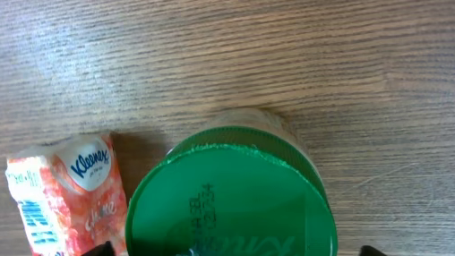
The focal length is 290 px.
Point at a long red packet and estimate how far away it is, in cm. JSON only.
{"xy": [62, 173], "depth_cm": 12.8}
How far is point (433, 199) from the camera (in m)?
0.160
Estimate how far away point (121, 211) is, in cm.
17.4
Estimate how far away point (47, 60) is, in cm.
16.7
